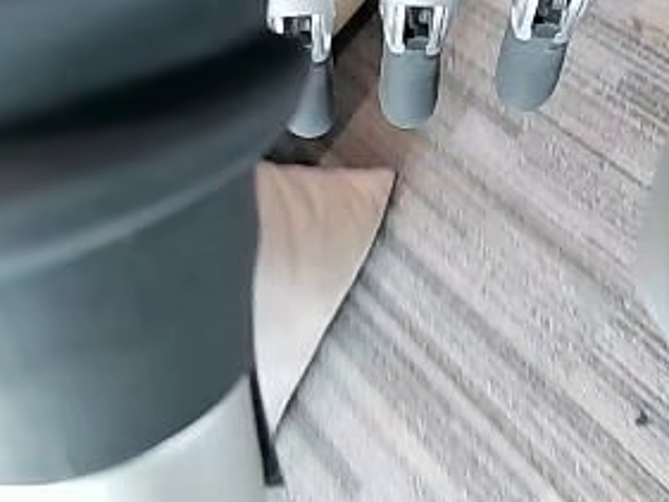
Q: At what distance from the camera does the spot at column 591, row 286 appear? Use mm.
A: Estimated at 623 mm.
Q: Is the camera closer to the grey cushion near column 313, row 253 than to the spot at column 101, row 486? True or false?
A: False
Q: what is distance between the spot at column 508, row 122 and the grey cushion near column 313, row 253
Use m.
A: Straight line: 0.227 m.
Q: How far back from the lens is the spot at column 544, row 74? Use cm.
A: It's 16.9 cm away.
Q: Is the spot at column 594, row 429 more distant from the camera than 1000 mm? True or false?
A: False
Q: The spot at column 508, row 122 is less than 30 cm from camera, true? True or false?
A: False
